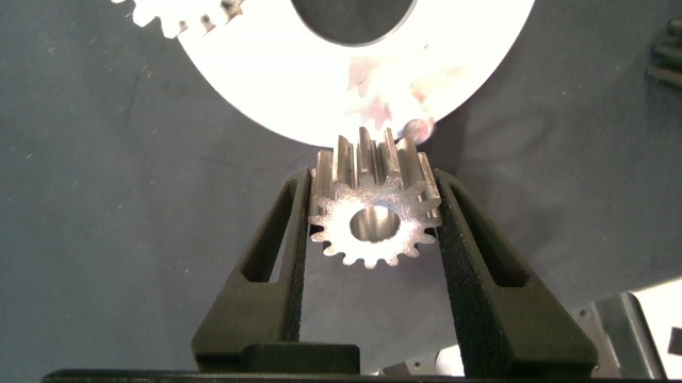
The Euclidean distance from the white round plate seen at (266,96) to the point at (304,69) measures 1.9 centimeters.
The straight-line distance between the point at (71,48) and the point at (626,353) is 49.6 centimeters.
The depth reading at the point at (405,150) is 11.2 centimeters.
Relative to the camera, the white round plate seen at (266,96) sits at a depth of 14.5 centimeters.
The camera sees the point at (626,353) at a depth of 34.4 centimeters.
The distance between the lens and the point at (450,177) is 11.5 centimeters.
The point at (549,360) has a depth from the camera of 6.2 centimeters.
